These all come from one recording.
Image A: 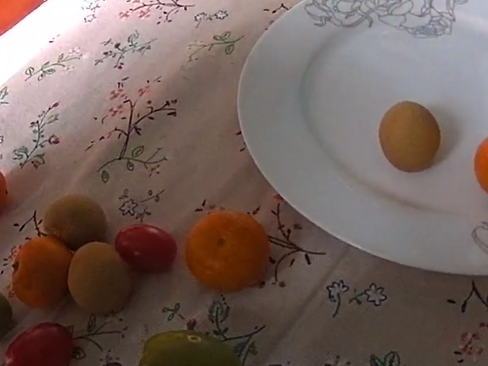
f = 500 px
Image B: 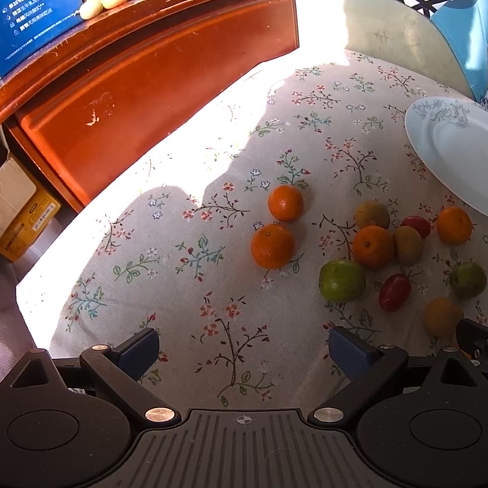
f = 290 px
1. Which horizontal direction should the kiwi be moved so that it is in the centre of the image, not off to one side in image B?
left
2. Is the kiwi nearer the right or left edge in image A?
left
